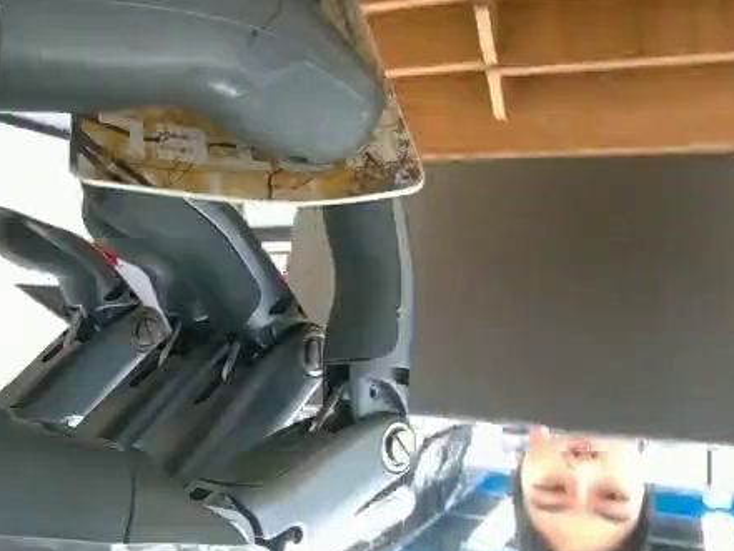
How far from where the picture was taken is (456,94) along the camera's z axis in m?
0.25

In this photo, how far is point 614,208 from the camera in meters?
0.29

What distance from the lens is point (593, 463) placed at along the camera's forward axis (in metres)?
0.82

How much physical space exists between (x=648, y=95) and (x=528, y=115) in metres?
0.04

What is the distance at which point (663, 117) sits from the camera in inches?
9.05

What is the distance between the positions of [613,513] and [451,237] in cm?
61.6

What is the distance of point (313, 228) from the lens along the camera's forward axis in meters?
0.36

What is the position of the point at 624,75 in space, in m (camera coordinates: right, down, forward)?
(0.083, -0.064, 0.234)

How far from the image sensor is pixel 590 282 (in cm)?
29.0

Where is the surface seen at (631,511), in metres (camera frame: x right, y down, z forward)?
(0.301, 0.269, 0.812)

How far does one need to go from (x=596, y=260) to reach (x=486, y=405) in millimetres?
73

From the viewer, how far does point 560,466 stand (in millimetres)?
828

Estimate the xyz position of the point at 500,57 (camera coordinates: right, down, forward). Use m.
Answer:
(0.040, -0.065, 0.219)

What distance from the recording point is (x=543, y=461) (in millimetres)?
841

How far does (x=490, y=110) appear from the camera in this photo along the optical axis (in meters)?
0.25

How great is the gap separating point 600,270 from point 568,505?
1.991 feet
